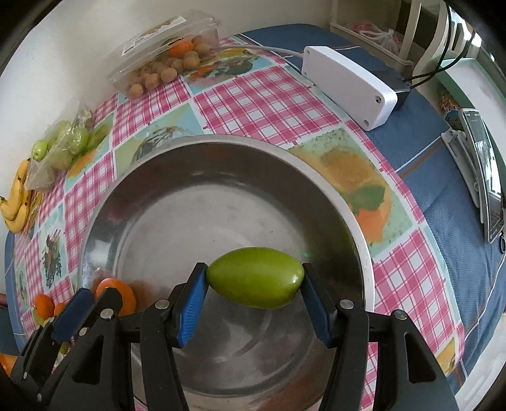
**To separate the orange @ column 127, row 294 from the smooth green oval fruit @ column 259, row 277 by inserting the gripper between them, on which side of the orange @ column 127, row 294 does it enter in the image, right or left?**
right

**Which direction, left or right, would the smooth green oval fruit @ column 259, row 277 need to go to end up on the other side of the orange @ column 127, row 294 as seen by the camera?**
left

